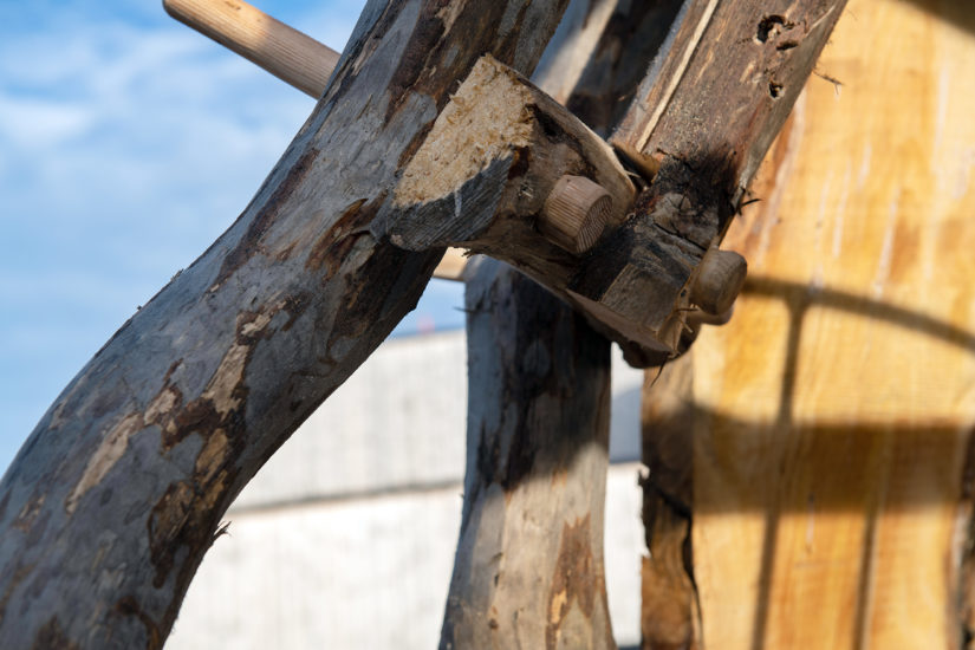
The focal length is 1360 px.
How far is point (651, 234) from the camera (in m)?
0.649
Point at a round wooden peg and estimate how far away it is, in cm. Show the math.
Pixel: (576, 213)
Opposite edges: (560, 246), (590, 181)
Apparent size = √((590 − 560)² + (246 − 181)²) = 72 px
Actual size ≈ 3.2 cm
Depth = focal length × actual size ÷ apparent size = 1360 × 3.2 ÷ 72 = 60.4 cm
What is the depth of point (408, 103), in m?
0.647
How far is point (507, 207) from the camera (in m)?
0.605
